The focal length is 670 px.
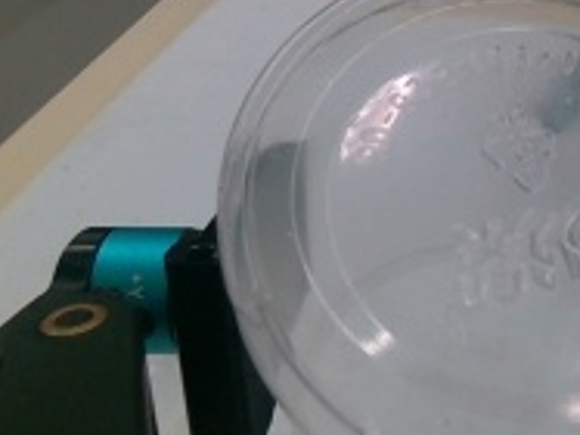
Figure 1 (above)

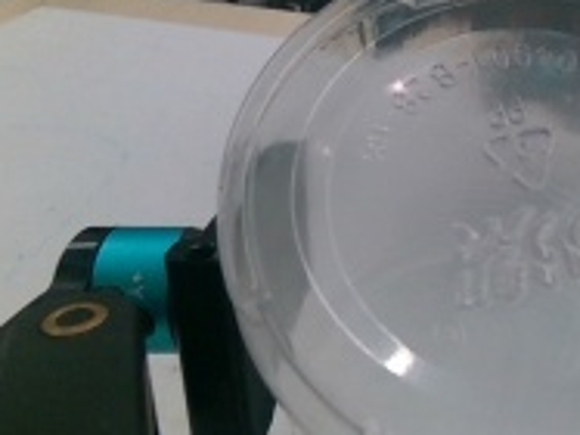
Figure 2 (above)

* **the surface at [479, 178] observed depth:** 3.3 in
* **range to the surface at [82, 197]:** 15.3 in
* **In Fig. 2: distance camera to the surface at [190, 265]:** 3.5 in
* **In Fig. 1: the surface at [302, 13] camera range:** 25.1 in
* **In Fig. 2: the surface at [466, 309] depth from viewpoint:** 3.1 in
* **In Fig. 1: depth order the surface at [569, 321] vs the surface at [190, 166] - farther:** The surface at [190, 166]
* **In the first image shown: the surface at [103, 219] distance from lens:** 18.6 in
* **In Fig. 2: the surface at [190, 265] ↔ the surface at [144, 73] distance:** 18.0 in
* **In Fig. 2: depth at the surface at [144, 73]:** 20.6 in
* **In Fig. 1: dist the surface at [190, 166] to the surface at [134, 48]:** 7.5 in
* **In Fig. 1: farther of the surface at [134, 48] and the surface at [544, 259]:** The surface at [134, 48]
